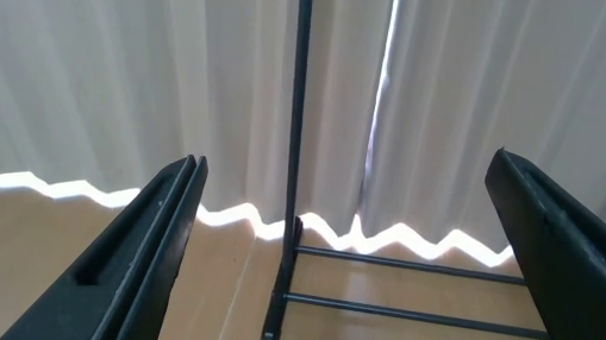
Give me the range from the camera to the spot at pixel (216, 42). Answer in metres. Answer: Roughly 0.876 metres from the viewpoint.
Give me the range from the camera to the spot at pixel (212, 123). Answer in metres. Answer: Roughly 1.001 metres from the viewpoint.
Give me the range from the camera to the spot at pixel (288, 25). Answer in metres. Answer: Roughly 0.828 metres from the viewpoint.
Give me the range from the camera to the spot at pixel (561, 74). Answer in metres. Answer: Roughly 0.812 metres from the viewpoint.
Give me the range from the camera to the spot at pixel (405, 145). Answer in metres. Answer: Roughly 0.986 metres from the viewpoint.
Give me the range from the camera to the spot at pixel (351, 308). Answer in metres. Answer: Roughly 0.929 metres from the viewpoint.
